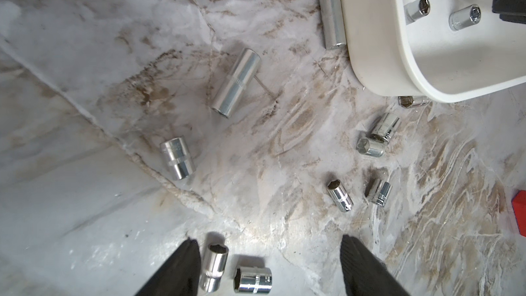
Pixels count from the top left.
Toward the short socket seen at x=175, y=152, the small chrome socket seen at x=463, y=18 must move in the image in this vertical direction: down.
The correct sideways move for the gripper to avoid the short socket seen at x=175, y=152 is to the right.
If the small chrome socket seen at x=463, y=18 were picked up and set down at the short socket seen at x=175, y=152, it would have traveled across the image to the left.
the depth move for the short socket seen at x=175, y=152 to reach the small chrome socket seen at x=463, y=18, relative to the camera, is farther
